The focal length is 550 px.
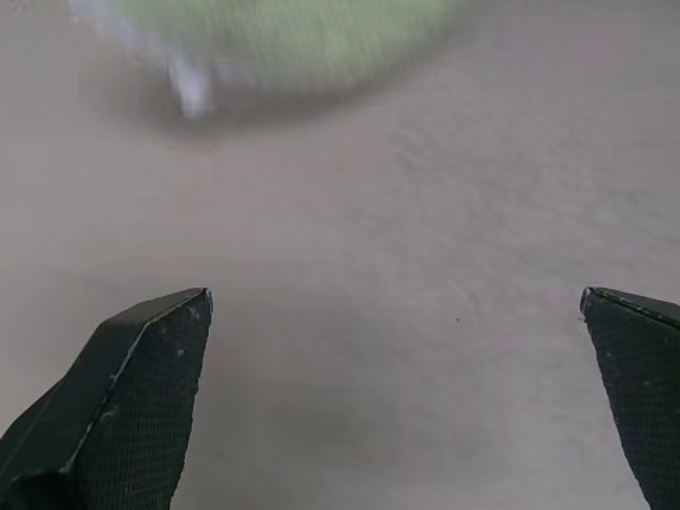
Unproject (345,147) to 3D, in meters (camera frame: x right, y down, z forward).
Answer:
(0.002, -0.046, 0.237)

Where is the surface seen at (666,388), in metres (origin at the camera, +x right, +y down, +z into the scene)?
(0.047, 0.019, 0.077)

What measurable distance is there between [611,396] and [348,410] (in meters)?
0.087

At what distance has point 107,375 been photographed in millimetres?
67

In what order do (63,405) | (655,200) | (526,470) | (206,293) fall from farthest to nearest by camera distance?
(655,200) → (526,470) → (206,293) → (63,405)

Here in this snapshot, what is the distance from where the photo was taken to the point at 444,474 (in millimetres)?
155

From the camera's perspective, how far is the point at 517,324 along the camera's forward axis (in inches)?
7.30

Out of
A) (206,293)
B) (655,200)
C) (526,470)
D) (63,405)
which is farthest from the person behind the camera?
(655,200)

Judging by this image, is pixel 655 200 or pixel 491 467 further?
pixel 655 200

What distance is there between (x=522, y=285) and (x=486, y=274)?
0.52 inches

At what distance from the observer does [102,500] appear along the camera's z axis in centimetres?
6.2

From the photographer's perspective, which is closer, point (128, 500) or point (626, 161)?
point (128, 500)

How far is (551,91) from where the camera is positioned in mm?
262

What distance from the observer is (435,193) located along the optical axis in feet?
0.729

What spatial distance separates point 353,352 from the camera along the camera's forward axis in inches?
7.05

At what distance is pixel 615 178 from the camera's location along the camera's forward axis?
0.226 m

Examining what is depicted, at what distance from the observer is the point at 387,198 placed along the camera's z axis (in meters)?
0.221

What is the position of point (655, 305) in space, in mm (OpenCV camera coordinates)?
(50, 8, 86)

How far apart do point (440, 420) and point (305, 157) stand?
0.124 m

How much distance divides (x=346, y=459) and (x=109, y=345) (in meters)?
0.101

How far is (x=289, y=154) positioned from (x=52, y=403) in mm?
183
